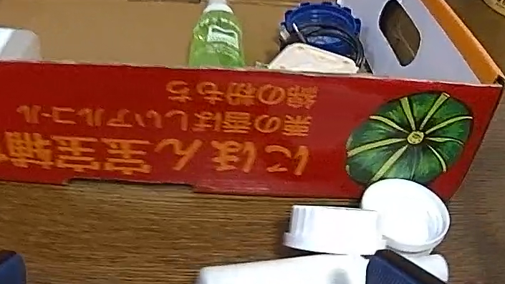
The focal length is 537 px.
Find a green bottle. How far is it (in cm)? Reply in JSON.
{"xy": [216, 36], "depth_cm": 29.9}
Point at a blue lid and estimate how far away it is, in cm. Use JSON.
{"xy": [319, 25], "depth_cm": 33.8}
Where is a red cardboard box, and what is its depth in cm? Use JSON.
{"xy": [86, 140], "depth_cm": 22.3}
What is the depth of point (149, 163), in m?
0.231
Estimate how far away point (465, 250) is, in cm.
22.1
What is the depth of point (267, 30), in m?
0.387
